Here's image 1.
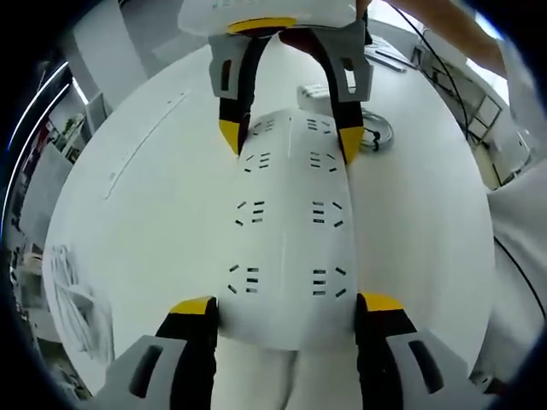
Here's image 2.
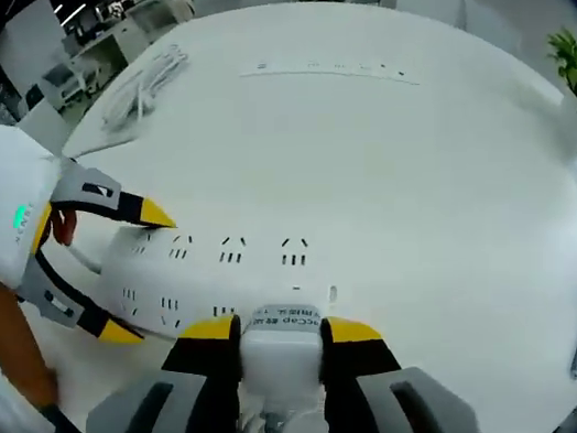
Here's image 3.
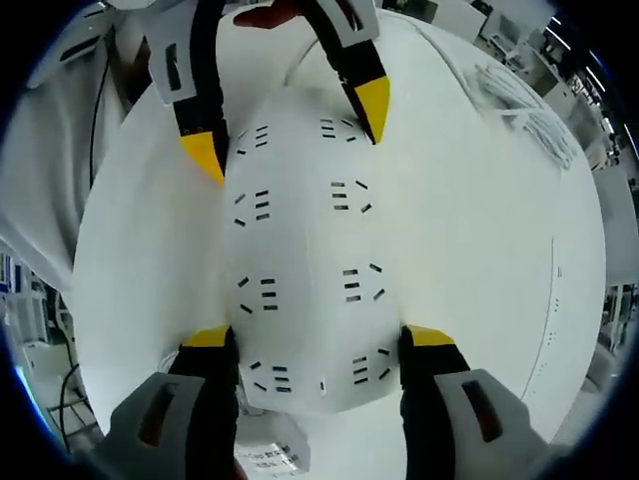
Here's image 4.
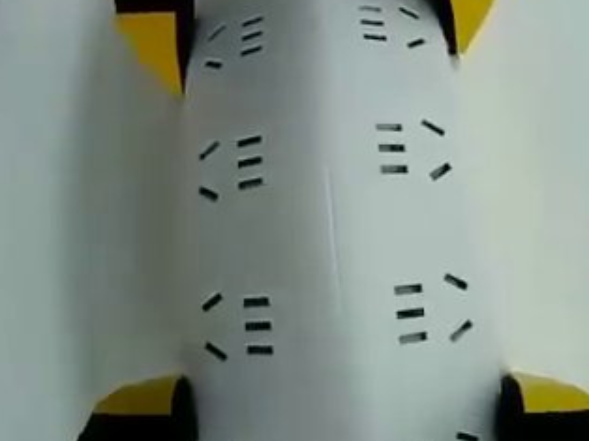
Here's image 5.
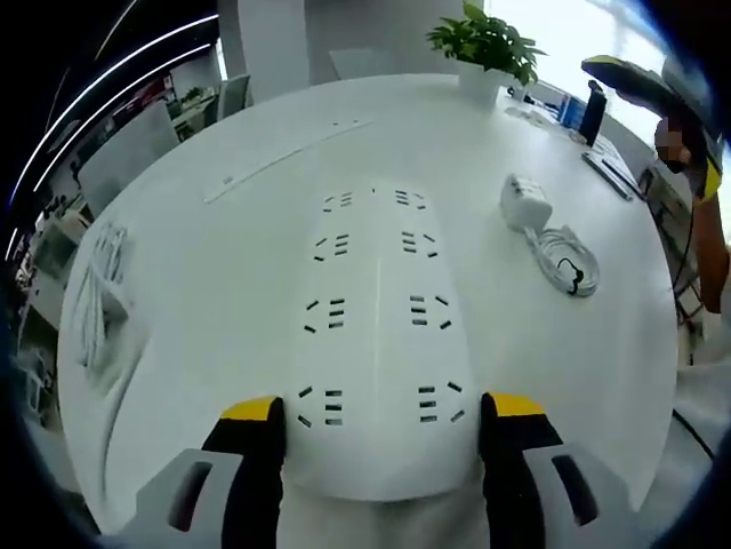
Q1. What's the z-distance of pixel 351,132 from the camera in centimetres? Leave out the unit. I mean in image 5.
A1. 32

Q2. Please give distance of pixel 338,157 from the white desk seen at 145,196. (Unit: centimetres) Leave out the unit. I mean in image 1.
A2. 22

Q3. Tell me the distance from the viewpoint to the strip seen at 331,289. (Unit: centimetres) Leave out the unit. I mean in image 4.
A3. 10

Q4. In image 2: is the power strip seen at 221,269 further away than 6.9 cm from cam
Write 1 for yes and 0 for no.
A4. 1

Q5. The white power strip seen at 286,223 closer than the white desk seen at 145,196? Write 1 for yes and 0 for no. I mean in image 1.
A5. 1

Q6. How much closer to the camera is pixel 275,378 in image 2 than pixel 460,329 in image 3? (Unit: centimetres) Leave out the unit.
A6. 4

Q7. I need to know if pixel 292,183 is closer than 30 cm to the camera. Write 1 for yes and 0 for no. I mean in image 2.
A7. 1

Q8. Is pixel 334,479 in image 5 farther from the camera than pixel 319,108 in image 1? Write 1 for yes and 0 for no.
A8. 0

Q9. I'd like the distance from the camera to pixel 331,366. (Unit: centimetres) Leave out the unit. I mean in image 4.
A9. 9

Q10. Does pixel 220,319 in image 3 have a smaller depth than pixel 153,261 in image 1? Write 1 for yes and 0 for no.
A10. 1

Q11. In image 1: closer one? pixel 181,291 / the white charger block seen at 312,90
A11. pixel 181,291

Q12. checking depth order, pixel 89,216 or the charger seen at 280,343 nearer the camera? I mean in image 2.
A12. charger seen at 280,343

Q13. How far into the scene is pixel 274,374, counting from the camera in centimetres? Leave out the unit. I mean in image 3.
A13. 9

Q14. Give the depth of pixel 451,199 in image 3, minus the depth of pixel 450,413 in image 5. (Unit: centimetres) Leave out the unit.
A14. 5

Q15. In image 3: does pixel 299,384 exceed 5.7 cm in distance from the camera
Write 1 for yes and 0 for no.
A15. 1

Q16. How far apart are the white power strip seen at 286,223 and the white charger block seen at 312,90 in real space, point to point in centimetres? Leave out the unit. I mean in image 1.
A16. 17

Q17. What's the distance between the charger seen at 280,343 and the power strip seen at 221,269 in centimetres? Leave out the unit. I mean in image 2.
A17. 9

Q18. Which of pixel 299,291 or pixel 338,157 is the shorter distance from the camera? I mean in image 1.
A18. pixel 299,291

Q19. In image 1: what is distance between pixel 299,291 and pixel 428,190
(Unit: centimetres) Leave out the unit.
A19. 17

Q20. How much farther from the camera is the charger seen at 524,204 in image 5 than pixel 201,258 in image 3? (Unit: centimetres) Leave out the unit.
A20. 4

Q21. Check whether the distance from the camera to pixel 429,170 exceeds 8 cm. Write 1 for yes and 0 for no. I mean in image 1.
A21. 1

